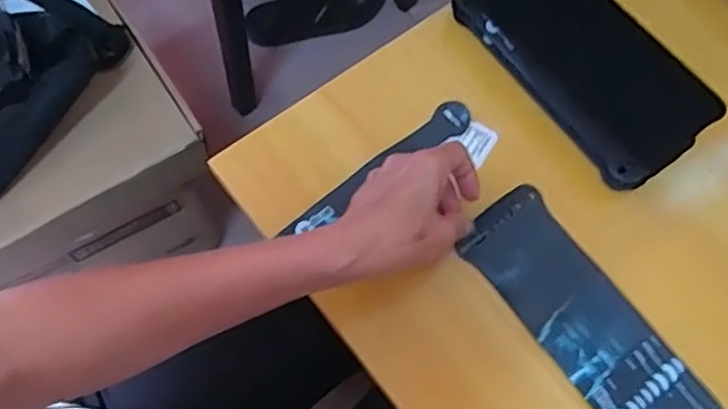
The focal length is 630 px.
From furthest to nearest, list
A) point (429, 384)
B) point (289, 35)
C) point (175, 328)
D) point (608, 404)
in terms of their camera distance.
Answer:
point (289, 35)
point (429, 384)
point (608, 404)
point (175, 328)

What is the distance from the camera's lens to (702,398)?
0.43 m

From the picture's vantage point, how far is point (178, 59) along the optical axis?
118.2cm

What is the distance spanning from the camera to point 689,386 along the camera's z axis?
0.44m

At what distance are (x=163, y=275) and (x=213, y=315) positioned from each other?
35mm

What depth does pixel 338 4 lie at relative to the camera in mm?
1128

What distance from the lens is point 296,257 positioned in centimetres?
35.6

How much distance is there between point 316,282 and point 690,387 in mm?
267

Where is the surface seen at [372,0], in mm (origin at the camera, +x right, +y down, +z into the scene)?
(13, -365, 1135)

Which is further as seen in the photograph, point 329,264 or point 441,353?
point 441,353

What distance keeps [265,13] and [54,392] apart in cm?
91.0

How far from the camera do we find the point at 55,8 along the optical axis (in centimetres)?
64.6

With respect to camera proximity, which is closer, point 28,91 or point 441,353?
point 441,353

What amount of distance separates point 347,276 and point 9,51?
42.3cm

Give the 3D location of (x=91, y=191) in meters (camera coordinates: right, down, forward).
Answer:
(-0.266, -0.013, 0.604)

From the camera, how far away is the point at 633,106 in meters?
0.49

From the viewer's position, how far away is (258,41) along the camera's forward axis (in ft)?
3.63

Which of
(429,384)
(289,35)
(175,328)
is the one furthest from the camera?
(289,35)

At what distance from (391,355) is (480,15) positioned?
277 millimetres

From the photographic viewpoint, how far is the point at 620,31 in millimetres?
482

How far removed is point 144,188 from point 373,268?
0.36 m

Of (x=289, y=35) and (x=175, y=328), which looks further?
(x=289, y=35)

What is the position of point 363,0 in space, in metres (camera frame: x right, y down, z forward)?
(-0.003, -0.366, 1.136)
